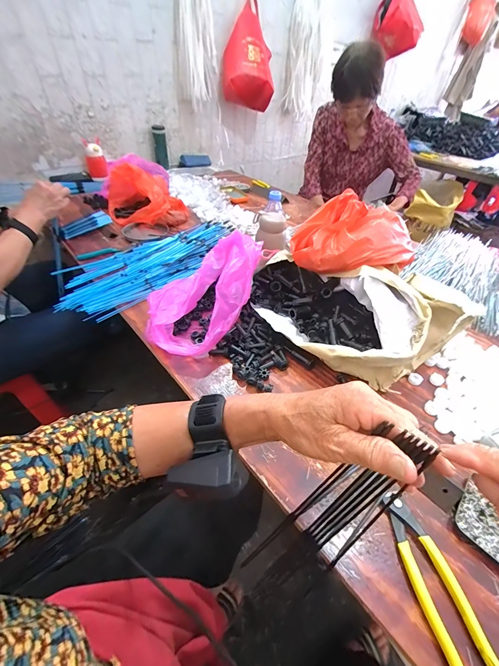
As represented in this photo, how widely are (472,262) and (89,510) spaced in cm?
128.3

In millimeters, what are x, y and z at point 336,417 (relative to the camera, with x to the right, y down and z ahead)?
(69, 67, 230)

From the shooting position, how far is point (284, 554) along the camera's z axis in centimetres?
86.1

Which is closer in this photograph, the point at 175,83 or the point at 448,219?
the point at 175,83

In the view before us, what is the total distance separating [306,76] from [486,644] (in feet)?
7.112

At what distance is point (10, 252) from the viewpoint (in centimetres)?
63.6

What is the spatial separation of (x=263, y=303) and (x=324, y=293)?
5.15 inches

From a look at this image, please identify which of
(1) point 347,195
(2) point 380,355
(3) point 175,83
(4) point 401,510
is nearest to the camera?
(4) point 401,510

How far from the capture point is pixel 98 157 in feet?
4.101

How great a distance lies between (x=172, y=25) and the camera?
120.5cm

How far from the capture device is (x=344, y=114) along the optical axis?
112.5cm

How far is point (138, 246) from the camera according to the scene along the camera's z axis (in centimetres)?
80.7

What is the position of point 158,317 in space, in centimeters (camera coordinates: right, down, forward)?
(-16.9, -2.9, 53.9)

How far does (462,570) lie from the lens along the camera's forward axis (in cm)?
33.2

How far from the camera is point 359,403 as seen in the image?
0.740 ft

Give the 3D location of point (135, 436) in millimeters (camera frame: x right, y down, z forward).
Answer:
(-109, 99, 278)

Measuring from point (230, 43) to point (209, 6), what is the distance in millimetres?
146

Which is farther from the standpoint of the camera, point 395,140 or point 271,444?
point 395,140

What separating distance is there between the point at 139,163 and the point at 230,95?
729mm

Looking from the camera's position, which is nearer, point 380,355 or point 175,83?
point 380,355

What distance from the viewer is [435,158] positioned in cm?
174.9

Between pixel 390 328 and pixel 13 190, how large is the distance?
131.7 cm

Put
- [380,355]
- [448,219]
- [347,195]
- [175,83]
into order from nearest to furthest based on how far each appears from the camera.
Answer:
[380,355]
[347,195]
[175,83]
[448,219]
